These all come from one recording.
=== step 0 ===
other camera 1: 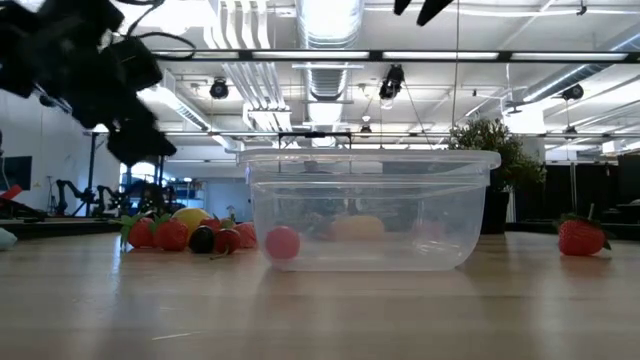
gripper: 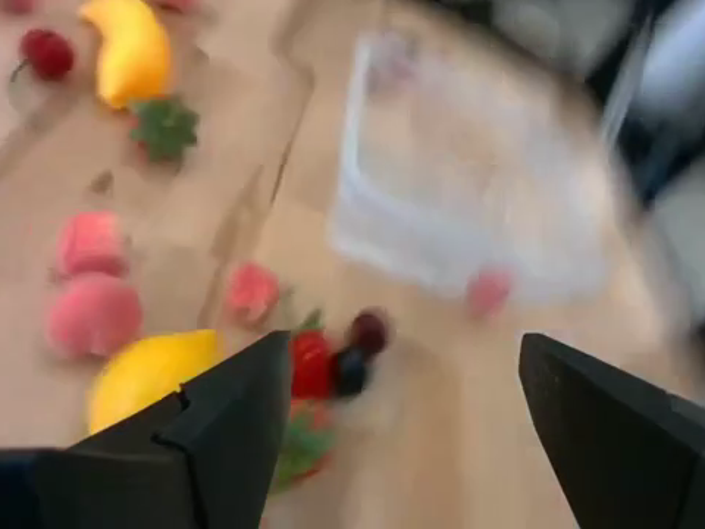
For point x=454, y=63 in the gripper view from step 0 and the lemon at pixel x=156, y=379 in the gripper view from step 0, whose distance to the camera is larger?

Point x=454, y=63 in the gripper view from step 0.

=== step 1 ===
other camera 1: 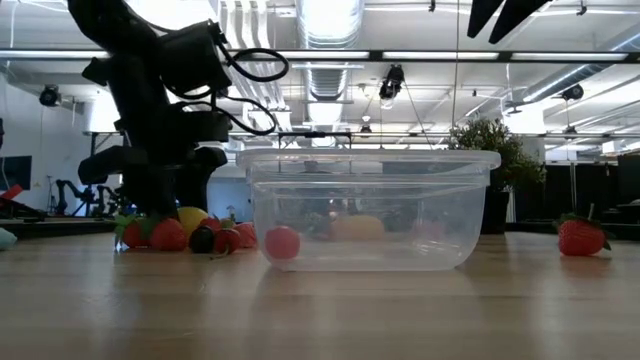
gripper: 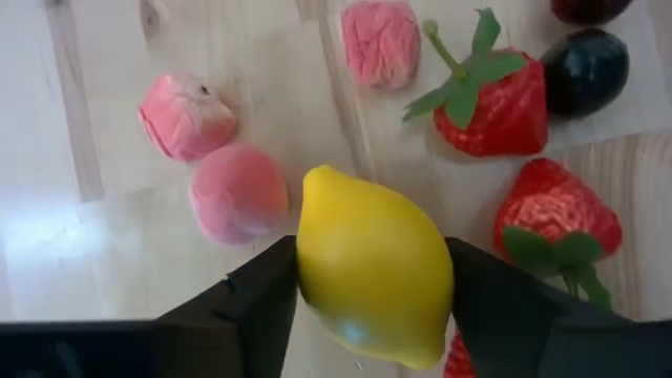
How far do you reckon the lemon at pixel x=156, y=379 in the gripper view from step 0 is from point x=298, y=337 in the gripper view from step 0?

About 6.2 cm.

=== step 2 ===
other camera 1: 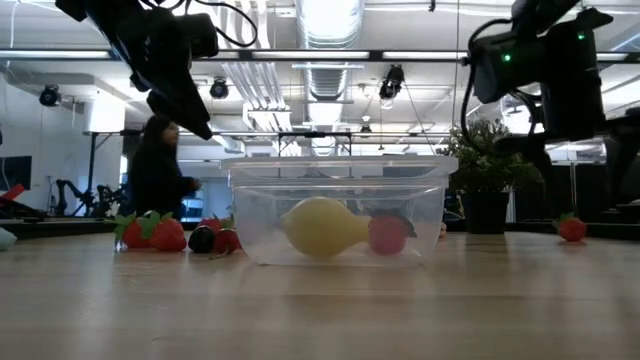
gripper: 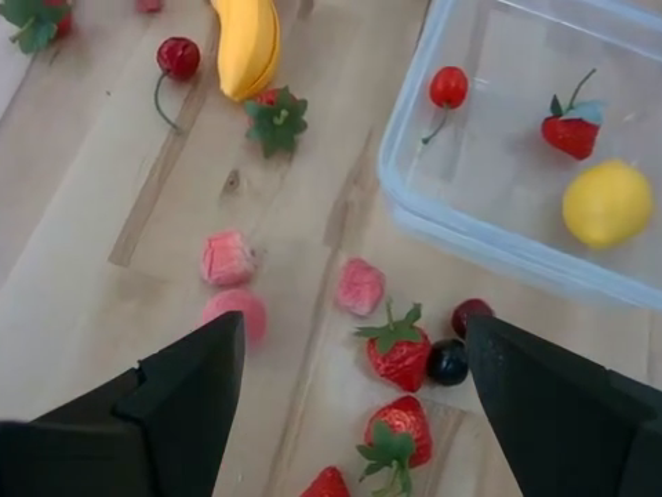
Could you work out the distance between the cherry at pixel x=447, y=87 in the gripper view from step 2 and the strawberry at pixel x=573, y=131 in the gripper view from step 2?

About 8.2 cm.

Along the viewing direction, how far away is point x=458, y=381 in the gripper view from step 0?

About 24.8 cm.

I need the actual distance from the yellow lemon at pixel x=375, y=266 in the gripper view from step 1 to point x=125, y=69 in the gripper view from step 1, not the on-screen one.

About 13.2 cm.

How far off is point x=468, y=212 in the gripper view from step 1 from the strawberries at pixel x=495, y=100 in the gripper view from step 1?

About 4.2 cm.

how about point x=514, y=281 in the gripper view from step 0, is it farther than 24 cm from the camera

Yes.

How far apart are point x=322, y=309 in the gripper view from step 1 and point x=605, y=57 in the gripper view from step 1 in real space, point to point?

About 10.2 cm.

